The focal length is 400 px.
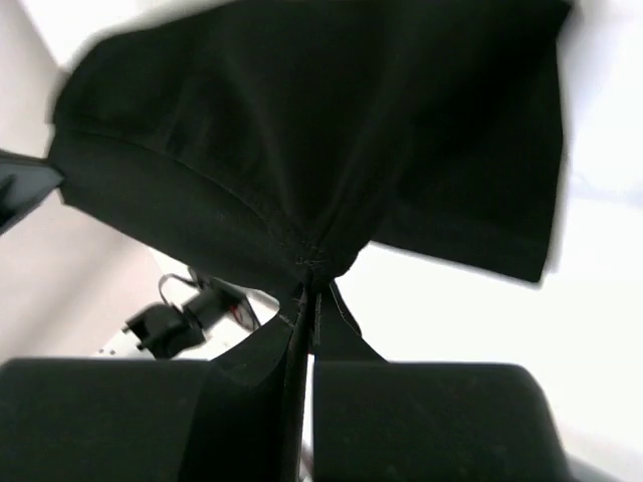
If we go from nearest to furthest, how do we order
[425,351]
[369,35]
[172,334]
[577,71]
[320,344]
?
[320,344]
[577,71]
[369,35]
[425,351]
[172,334]

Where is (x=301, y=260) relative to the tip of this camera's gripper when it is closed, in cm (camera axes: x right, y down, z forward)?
(-0.5, -1.1, -0.5)

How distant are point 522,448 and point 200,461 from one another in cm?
2.6

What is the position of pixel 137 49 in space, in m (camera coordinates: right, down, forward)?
(-0.131, -0.127, 0.263)

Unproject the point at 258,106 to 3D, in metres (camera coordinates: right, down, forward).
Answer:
(-0.038, -0.070, 0.210)

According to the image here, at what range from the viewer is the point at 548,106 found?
0.173 meters

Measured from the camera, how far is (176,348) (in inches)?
23.45

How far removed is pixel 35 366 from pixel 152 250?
91.4 centimetres

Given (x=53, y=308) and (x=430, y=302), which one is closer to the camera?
(x=430, y=302)

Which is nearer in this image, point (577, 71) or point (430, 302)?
point (577, 71)

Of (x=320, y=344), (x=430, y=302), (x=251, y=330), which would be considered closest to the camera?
(x=320, y=344)

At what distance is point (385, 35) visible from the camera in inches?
7.15

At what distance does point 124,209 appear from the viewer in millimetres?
271

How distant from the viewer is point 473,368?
0.033 metres

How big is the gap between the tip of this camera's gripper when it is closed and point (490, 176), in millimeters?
112

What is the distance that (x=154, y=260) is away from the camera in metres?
0.880

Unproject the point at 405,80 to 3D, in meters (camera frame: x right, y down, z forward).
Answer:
(0.034, -0.071, 0.178)

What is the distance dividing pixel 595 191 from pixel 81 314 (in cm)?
90.0

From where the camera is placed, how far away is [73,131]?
28.0 cm

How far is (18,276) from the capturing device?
2.312 ft

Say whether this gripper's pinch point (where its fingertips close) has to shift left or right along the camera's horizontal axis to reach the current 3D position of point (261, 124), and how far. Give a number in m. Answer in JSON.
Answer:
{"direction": "left", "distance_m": 0.030}

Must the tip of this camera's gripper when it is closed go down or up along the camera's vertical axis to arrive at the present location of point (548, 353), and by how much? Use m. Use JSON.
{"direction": "down", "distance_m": 0.057}

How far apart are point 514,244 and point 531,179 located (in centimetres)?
3.7

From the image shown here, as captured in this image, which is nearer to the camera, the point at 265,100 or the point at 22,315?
the point at 265,100

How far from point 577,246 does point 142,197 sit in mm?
259

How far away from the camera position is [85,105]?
276 millimetres

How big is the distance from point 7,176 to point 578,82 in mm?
370
